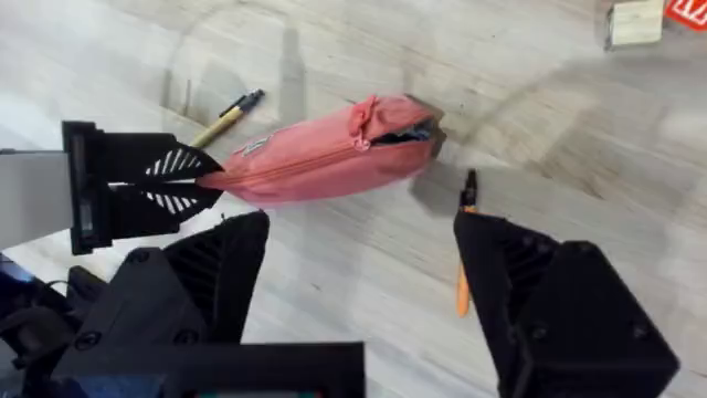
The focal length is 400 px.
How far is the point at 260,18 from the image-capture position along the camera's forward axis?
1.416 ft

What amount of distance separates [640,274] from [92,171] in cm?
45.2

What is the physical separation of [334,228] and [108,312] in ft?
1.087

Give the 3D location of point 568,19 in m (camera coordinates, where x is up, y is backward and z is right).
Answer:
(0.142, -0.329, 0.171)

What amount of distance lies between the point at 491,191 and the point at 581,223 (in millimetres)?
80

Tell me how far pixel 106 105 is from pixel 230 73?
208 millimetres

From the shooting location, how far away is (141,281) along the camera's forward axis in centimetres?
12.7

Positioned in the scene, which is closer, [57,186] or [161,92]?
[57,186]

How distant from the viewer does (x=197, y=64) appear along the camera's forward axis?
472mm

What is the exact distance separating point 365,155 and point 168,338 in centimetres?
23.7

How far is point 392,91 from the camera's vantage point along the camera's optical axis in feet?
1.290

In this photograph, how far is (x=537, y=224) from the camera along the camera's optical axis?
14.42 inches

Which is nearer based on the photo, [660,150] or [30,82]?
[660,150]

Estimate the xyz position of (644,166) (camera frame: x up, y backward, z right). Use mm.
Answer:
(22, -328, 233)

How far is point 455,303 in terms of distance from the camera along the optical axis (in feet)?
1.338

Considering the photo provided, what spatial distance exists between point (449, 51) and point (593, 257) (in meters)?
0.280

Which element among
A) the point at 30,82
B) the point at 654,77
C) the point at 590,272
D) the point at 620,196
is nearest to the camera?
the point at 590,272

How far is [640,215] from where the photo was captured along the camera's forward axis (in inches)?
13.20

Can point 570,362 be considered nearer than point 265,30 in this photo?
Yes

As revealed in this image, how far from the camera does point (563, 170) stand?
0.350m

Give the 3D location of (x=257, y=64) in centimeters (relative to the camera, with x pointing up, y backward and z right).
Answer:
(14.1, -44.3, -11.0)

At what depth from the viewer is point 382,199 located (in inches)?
16.41

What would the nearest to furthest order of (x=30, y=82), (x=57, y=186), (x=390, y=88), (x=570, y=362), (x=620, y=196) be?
(x=570, y=362) → (x=57, y=186) → (x=620, y=196) → (x=390, y=88) → (x=30, y=82)
